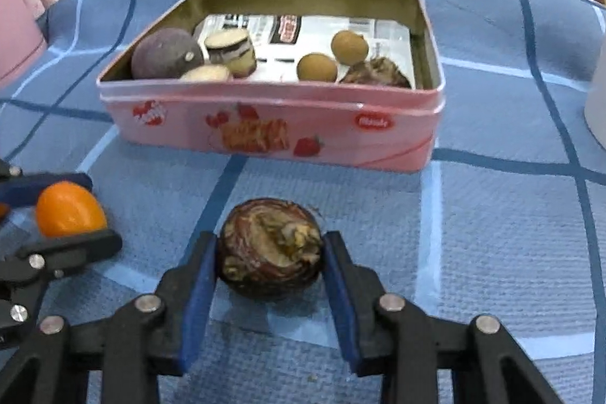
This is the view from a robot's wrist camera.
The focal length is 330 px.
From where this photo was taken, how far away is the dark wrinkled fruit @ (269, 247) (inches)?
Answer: about 4.1 in
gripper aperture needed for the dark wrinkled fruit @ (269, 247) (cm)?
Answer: about 3.5 cm
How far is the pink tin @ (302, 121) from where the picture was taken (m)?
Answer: about 0.156 m
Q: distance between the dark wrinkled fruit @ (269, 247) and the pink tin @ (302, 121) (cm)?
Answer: about 7.2 cm
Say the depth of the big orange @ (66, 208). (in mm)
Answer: about 141 mm
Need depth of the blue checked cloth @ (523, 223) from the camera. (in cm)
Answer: about 12.6 cm
